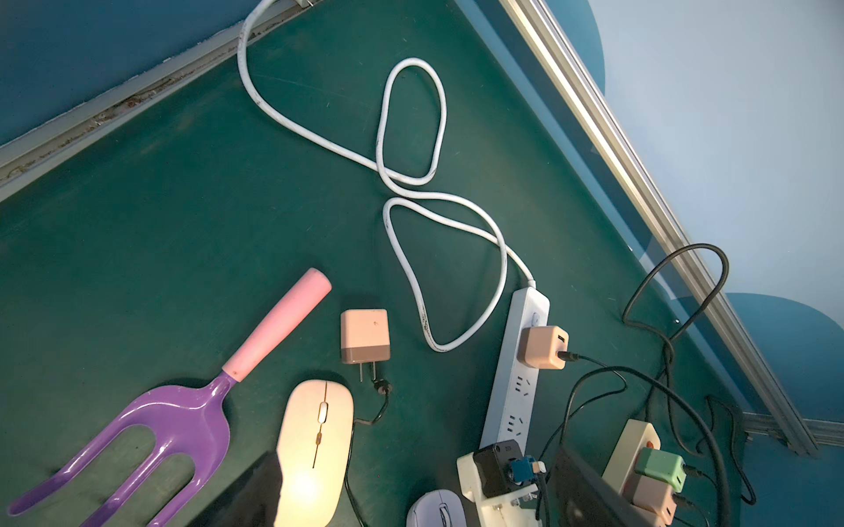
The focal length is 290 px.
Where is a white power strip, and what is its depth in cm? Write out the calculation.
Pixel: (508, 410)
Edge pixels: (497, 366), (538, 372)
Apparent size = sqrt((538 - 497)^2 + (372 - 366)^2) = 41 px
True size: about 4.9 cm
Distance = focal length * true size / apparent size = 290 * 4.9 / 41 = 34.7 cm
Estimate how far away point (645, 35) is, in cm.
36.6
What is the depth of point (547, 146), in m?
0.47
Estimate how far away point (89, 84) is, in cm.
21.8
